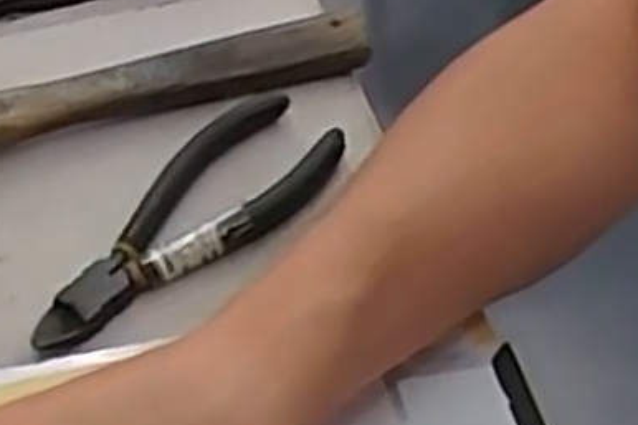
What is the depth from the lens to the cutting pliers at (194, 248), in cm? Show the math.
Opposite edges: (66, 349), (331, 129)
True span parallel to the image plane ~ 13.5 cm
Span in the image = sqrt((331 - 66)**2 + (349 - 129)**2) = 344 px
Focal length ~ 1170 px
Distance = focal length * true span / span in the image = 1170 * 13.5 / 344 = 45.9 cm
